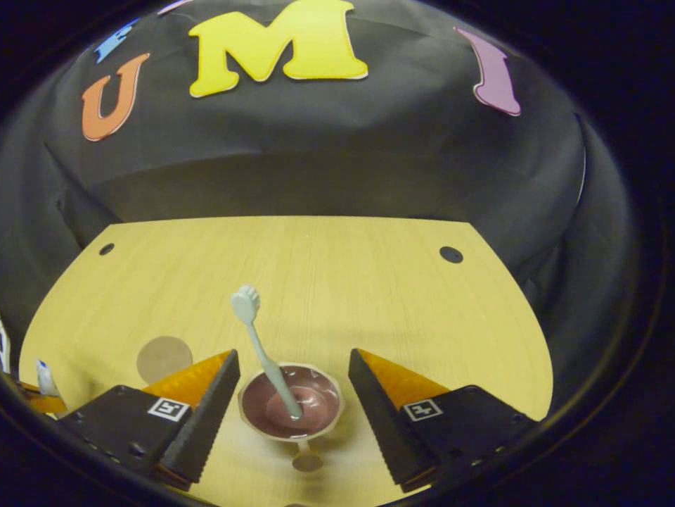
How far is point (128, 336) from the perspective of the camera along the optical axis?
0.223 meters

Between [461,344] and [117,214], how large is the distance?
973mm

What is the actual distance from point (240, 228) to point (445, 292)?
1.529ft

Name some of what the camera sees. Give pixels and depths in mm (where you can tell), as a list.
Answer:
- coaster (163,358): 215 mm
- slender toothbrush (275,374): 140 mm
- cup (322,405)

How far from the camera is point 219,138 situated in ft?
1.232

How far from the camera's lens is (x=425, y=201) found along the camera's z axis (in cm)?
53.0

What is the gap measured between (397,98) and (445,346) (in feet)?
1.605

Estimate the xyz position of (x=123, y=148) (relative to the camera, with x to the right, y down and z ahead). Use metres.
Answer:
(-0.544, -0.333, 0.330)

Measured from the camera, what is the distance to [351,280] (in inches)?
15.10

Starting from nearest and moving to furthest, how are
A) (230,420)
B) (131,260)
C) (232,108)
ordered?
(230,420)
(232,108)
(131,260)

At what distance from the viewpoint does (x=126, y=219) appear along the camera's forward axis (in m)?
0.488

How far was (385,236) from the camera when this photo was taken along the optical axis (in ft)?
1.638

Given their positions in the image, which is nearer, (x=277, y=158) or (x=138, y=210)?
(x=277, y=158)

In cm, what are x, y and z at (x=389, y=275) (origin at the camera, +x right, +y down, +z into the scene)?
(9.4, 4.4, 39.8)

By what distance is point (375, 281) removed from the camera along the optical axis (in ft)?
1.261

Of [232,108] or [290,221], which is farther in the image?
[290,221]

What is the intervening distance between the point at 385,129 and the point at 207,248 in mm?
469

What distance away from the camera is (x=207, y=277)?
358 millimetres
